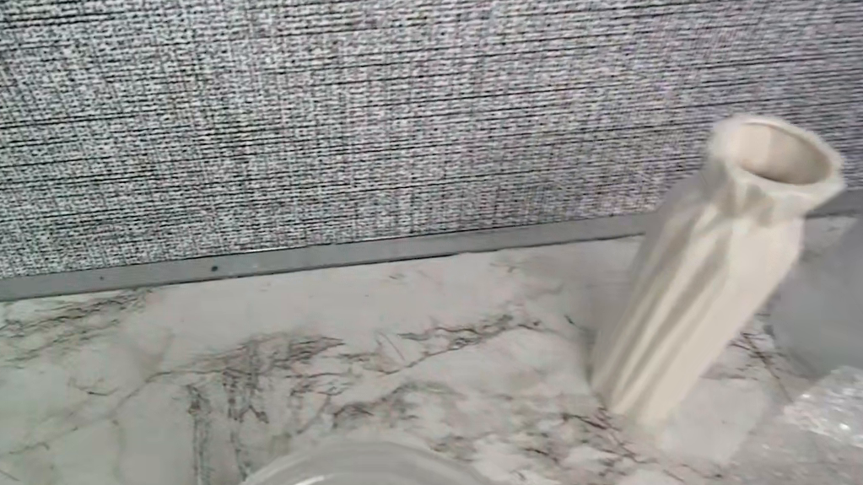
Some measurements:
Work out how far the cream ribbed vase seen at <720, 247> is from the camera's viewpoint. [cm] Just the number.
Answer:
25
